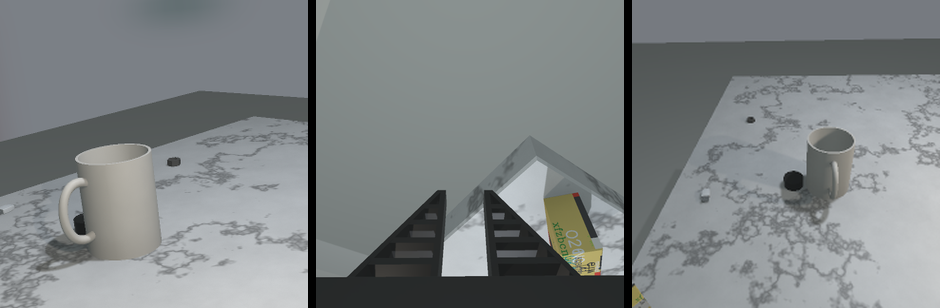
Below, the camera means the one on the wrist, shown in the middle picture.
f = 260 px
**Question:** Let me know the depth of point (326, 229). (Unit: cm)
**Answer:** It's about 168.1 cm away.

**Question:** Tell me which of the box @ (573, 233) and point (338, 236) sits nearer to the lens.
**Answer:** Pretty sure it's the box @ (573, 233).

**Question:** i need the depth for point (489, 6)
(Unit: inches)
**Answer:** Close to 35.3 in.

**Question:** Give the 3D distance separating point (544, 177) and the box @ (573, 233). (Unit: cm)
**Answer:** It comes to 4.5 cm.

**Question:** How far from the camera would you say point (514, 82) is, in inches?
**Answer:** Estimated at 42.2 in.

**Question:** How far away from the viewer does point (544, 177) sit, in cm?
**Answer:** About 20.0 cm from the camera.

